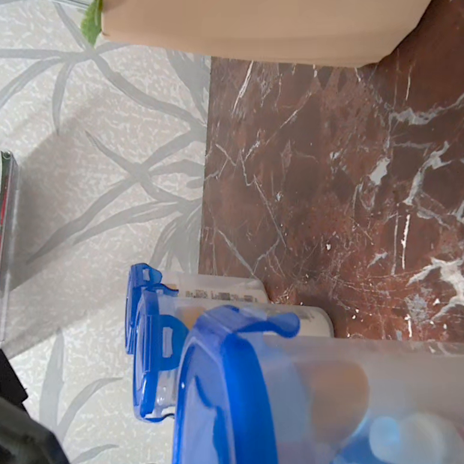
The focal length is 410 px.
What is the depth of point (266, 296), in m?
0.453
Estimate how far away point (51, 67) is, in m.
0.749
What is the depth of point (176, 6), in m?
0.210
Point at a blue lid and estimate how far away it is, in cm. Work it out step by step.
Location: (152, 320)
Opposite edges: (153, 421), (162, 312)
Span in the image = √((162 − 153)² + (421 − 312)²) = 109 px
Physical span ≈ 6.8 cm
Distance = focal length × physical span / span in the image = 410 × 6.8 / 109 = 25.6 cm
